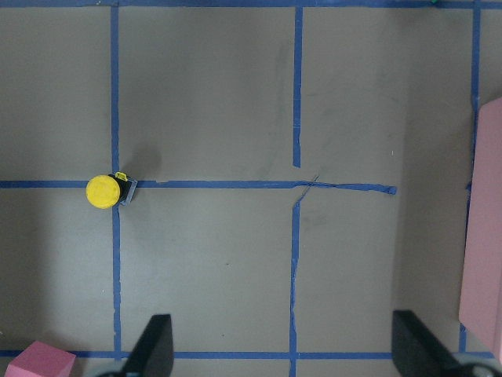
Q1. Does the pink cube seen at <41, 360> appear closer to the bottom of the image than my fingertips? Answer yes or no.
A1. Yes.

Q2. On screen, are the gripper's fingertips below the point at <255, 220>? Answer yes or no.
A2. Yes.

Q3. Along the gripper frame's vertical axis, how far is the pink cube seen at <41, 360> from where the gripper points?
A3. 19.4 cm down.

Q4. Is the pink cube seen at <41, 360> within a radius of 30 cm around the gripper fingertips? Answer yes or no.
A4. No.

